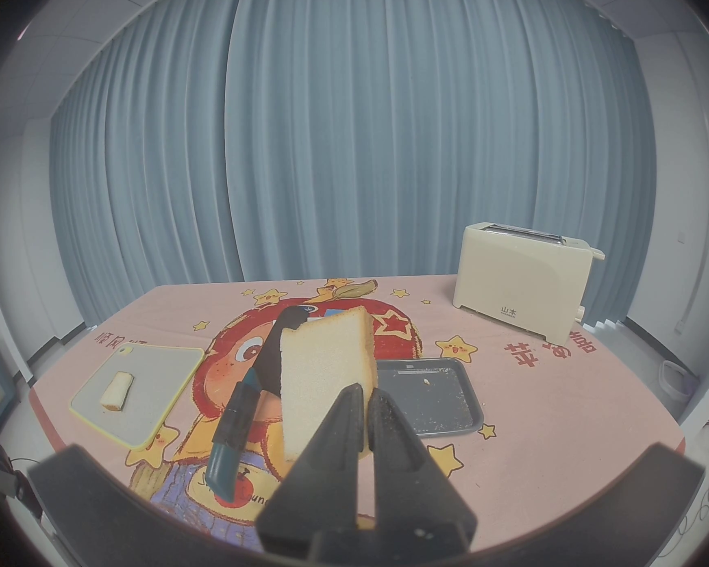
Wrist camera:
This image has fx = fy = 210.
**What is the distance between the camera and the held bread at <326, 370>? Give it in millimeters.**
It's roughly 99 mm from the lens.

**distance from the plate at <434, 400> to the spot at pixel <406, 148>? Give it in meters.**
~0.979 m

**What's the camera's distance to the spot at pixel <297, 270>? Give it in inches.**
About 44.7 in from the camera.

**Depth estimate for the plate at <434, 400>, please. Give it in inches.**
Around 8.3 in.

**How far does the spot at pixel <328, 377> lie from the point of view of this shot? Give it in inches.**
3.8 in, roughly.

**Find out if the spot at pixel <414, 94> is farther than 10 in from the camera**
Yes.

